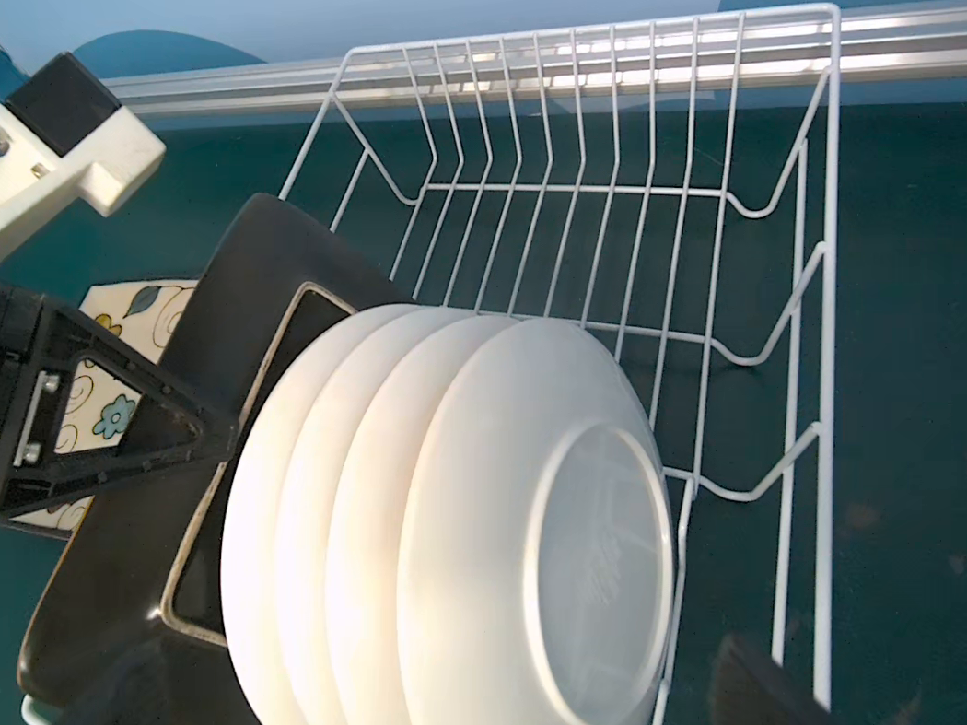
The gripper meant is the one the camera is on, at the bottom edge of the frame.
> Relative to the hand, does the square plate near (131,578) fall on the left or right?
left
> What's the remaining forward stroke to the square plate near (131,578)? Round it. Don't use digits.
four inches
